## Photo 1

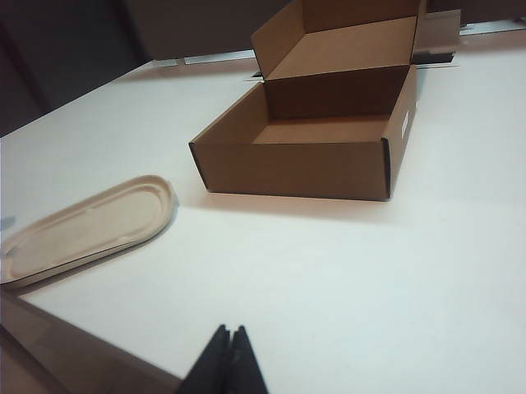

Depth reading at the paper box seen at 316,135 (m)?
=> 0.480 meters
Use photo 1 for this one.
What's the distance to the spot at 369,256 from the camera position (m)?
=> 0.292 meters
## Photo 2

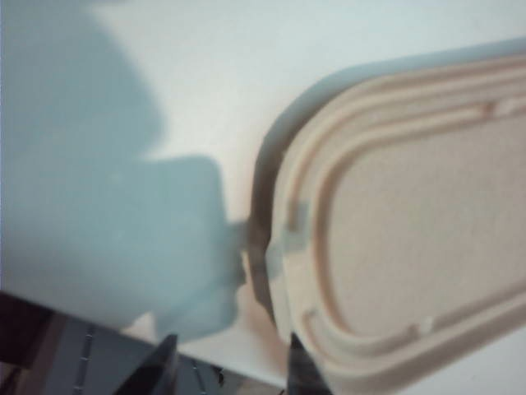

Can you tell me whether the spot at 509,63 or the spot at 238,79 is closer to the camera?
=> the spot at 238,79
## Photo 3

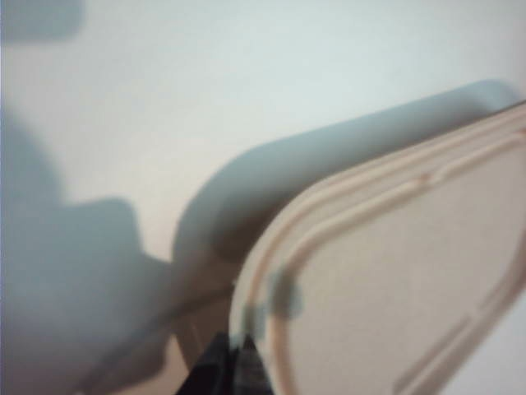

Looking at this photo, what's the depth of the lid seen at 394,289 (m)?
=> 0.161 meters
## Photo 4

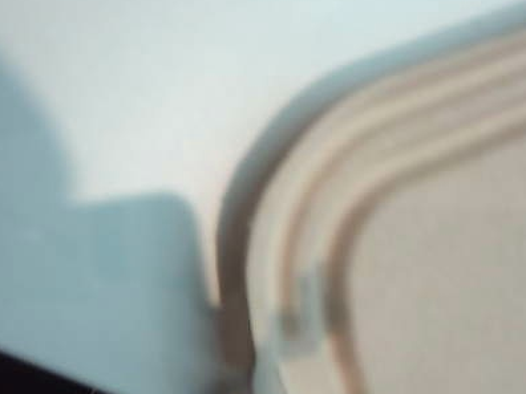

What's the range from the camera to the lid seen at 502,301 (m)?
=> 0.152 meters
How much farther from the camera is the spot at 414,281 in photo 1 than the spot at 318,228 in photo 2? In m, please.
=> 0.125 meters
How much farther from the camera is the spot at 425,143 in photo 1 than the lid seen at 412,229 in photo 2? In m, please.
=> 0.256 meters
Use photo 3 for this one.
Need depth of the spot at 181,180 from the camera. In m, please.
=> 0.120 meters
